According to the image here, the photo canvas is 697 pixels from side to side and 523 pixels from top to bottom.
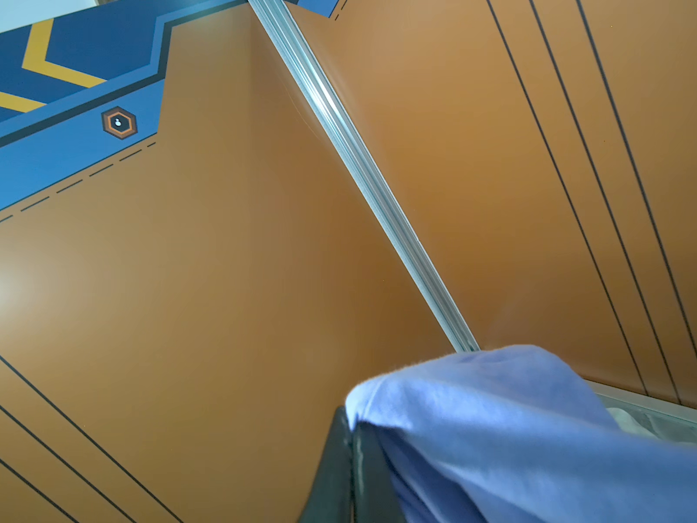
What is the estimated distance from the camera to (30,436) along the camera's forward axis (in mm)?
404

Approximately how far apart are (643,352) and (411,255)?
42.9 centimetres

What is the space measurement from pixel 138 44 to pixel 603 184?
0.710 meters

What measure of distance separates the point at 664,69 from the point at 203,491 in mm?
799

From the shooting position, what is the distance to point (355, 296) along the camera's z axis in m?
0.667

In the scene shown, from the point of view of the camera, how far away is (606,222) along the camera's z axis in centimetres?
38.2

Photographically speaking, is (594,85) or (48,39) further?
(48,39)

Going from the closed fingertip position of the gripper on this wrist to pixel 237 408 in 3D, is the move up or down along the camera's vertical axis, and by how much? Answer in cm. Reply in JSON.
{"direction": "down", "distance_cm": 19.8}

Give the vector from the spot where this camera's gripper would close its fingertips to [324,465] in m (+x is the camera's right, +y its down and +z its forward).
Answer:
(-0.006, -0.003, -0.025)

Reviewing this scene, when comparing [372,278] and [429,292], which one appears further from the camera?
[429,292]

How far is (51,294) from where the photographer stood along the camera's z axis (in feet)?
1.363

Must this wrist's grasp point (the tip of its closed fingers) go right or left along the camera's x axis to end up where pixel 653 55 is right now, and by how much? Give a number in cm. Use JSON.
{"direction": "right", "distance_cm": 28.6}

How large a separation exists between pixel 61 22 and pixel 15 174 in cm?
22.2

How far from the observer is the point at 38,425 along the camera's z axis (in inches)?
16.07

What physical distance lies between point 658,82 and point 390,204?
449 millimetres

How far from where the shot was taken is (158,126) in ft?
1.589

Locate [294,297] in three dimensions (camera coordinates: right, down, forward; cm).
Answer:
(-10.8, 6.7, 59.5)

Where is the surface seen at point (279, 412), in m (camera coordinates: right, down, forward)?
(-0.132, 0.272, 0.577)

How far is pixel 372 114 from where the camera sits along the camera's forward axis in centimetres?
56.3

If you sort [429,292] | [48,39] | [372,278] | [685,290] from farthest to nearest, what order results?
[429,292] → [372,278] → [48,39] → [685,290]

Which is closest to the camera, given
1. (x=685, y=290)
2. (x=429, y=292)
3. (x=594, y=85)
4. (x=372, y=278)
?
(x=594, y=85)

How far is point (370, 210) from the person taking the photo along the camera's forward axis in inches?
27.28

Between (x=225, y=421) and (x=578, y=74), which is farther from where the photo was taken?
(x=225, y=421)

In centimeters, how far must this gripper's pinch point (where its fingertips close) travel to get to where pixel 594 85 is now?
40.7

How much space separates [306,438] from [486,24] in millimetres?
702

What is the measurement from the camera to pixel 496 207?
489 millimetres

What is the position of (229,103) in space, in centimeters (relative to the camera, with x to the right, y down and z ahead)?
(-22.0, -27.5, 54.0)
